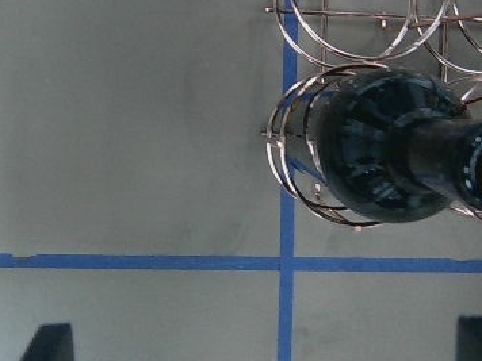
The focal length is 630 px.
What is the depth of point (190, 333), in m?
0.435
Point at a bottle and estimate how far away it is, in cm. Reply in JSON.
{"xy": [387, 137], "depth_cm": 25.5}
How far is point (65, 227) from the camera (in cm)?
43.4
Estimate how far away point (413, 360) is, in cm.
43.9
